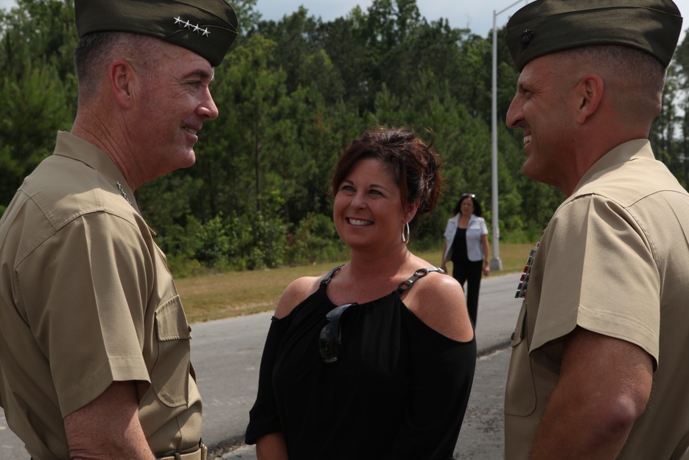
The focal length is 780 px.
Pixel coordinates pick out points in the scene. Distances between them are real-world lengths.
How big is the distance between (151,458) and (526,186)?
49.1 m

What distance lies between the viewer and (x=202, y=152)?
94.7 ft

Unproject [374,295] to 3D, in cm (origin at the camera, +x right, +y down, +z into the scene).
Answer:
(12, 26, 316)

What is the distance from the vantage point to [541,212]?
4938 cm

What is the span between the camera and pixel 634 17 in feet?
7.11

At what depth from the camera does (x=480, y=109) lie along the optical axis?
71799 millimetres

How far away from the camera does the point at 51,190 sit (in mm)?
2075

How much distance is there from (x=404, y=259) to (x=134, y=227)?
148cm

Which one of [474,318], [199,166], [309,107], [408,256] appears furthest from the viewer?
[309,107]

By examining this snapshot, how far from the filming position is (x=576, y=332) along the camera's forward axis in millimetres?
1809

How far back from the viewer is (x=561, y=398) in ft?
5.95

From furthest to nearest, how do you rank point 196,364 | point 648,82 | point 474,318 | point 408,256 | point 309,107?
1. point 309,107
2. point 474,318
3. point 196,364
4. point 408,256
5. point 648,82

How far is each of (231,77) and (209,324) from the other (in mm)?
17630

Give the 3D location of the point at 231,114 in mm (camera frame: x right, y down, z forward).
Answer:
(-4057, -4150, 28204)

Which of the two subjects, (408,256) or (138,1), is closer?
(138,1)

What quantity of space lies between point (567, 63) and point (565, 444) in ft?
3.42

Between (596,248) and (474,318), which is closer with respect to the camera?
(596,248)

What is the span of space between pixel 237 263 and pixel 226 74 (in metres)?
7.18

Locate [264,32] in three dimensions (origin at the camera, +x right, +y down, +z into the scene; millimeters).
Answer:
(-6734, -16588, 65648)

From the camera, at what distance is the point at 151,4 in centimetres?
241

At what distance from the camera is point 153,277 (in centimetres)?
218

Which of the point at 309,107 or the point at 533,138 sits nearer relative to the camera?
the point at 533,138

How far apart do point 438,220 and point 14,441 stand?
31.7m
